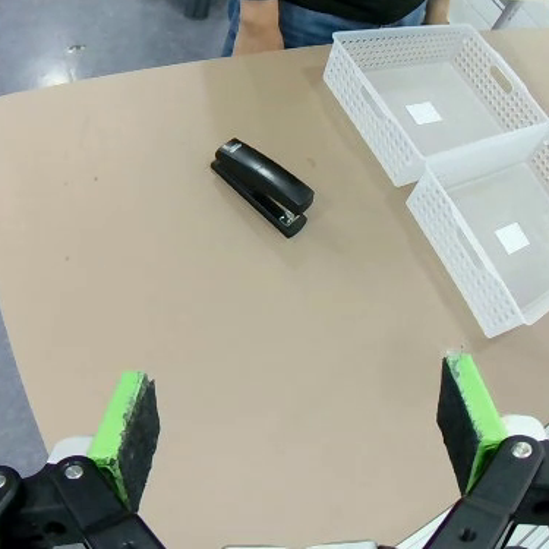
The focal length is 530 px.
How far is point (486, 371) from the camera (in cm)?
54.4
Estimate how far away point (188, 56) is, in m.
1.937
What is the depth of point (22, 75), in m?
1.704
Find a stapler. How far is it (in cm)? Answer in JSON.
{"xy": [262, 188], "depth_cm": 54.0}
